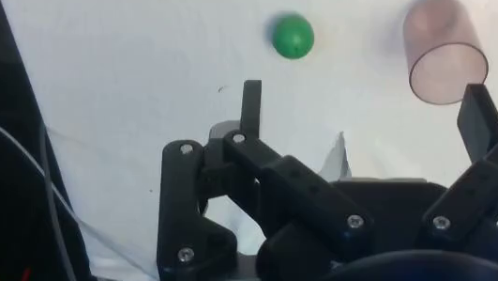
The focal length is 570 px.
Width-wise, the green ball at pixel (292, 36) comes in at 1.6 inches.
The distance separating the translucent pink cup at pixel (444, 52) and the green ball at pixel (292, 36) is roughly 5.9 inches.
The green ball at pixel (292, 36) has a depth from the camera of 22.4 inches.
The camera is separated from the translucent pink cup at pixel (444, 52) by 19.8 inches.
